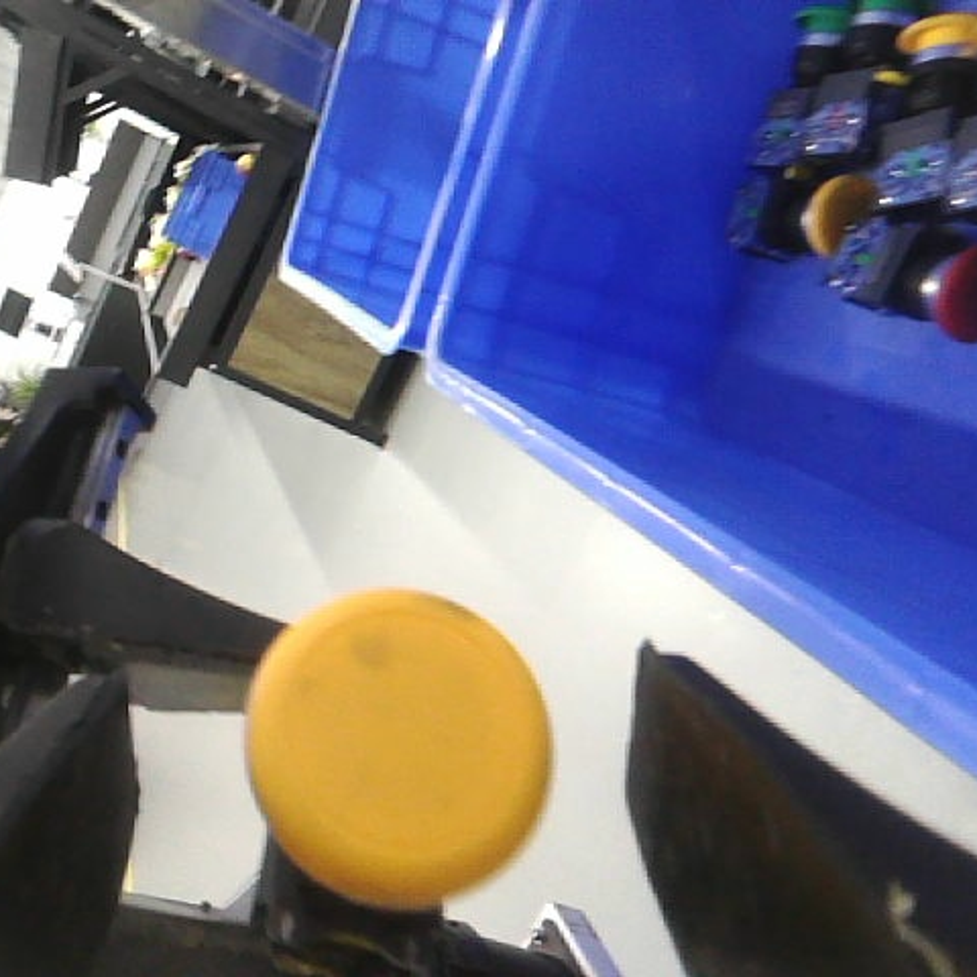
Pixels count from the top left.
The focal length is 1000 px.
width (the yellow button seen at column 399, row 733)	0.036 m
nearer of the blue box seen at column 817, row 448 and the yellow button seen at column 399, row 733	the yellow button
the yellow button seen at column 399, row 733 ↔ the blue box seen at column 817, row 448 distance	0.405 m
